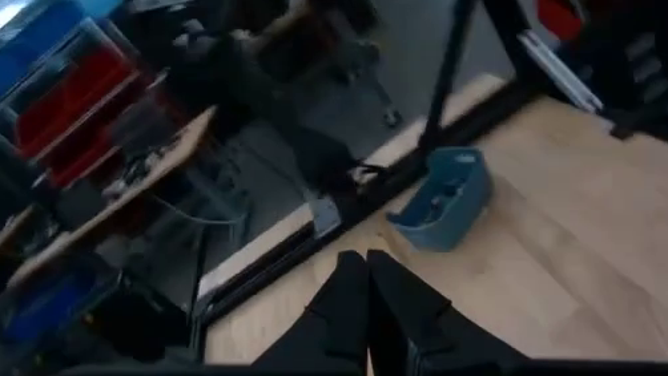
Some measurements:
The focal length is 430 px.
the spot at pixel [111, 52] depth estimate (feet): 10.6
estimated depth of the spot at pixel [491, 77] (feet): 2.8
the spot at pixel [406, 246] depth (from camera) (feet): 2.1
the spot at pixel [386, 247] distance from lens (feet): 2.2
